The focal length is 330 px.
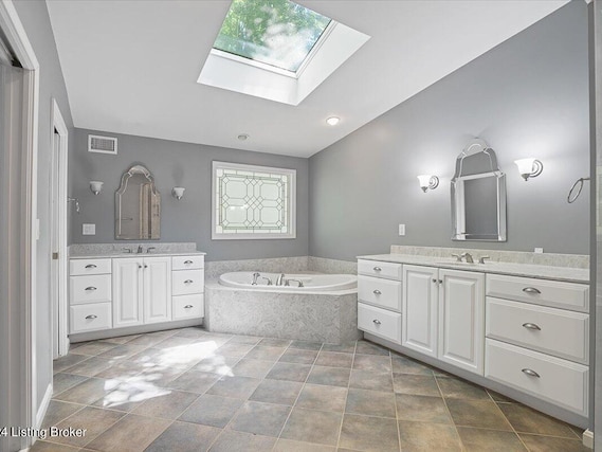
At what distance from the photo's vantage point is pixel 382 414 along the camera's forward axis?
196cm

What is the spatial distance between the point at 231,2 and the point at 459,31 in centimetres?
174

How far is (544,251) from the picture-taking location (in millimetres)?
2401

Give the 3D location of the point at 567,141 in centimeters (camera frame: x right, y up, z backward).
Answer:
(186, 59, -227)

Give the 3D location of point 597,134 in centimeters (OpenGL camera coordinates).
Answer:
(116, 36, -127)

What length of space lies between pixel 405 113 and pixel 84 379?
3730mm

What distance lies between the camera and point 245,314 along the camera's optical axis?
3.45 meters

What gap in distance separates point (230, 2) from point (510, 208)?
8.42 ft

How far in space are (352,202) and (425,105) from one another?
1.44 metres

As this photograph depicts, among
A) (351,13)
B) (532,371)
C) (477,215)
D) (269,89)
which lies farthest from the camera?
(269,89)

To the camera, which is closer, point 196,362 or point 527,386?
point 527,386

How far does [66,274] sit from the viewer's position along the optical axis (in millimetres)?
2996

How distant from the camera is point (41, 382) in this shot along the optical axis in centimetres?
192

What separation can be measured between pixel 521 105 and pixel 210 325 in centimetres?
351

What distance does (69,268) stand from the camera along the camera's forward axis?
3.12m

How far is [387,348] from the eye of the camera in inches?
120

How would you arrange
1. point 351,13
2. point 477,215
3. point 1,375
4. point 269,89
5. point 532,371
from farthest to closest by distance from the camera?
point 269,89, point 477,215, point 351,13, point 532,371, point 1,375

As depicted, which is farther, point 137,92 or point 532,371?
point 137,92

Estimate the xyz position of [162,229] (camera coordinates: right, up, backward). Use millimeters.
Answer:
(-1689, -39, -4067)

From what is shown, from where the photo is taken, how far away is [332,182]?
4.61 meters

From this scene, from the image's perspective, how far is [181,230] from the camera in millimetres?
4177

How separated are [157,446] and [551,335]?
7.29 feet

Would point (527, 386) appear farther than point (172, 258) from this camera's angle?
No
